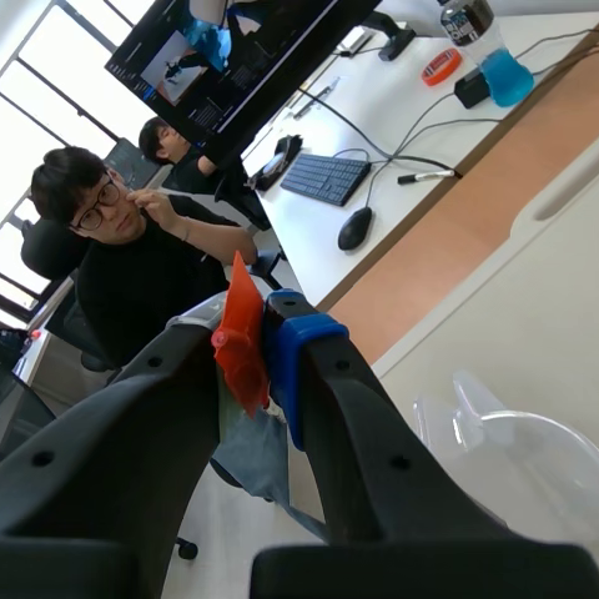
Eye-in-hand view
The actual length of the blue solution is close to eighty-nine millimetres.
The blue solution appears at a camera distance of eight hundred millimetres.
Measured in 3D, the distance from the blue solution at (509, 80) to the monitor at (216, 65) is six hundred eighty-four millimetres.
